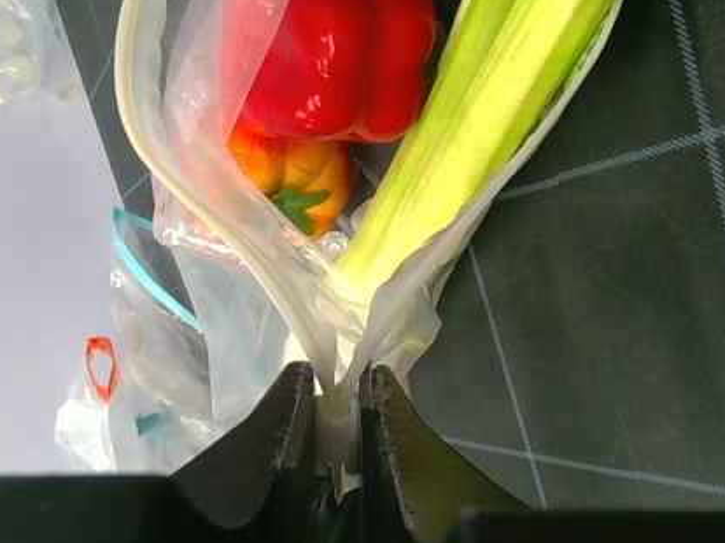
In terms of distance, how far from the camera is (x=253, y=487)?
0.257 ft

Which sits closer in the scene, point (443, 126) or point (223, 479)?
point (223, 479)

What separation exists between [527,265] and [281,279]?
5.05 inches

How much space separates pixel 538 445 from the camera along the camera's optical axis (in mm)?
278

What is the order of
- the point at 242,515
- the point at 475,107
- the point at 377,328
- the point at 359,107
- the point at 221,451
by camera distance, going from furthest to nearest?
the point at 359,107, the point at 475,107, the point at 377,328, the point at 221,451, the point at 242,515

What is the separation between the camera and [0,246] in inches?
28.34

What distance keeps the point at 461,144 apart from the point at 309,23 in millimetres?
58

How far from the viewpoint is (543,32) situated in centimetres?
18.1

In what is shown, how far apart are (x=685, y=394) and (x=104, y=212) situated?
69.4 centimetres

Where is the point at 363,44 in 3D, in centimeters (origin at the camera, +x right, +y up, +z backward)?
(0.0, 6.9, -21.2)

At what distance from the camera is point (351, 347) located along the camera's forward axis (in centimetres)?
15.4

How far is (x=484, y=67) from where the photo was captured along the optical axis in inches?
7.87

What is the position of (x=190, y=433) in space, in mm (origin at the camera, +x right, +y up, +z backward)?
(-148, -139, -582)

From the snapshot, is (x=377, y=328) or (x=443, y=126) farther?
(x=443, y=126)

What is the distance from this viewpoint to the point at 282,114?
0.723 feet

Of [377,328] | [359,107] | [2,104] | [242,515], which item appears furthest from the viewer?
[2,104]

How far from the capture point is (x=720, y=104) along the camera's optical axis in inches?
7.06

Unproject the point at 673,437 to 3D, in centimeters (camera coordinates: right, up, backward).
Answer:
(10.1, -5.4, -22.1)

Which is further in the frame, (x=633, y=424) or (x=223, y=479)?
(x=633, y=424)

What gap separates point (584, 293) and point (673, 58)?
0.268 feet

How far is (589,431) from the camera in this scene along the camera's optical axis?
0.252 meters

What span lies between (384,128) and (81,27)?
1.789 ft

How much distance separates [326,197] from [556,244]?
0.096m
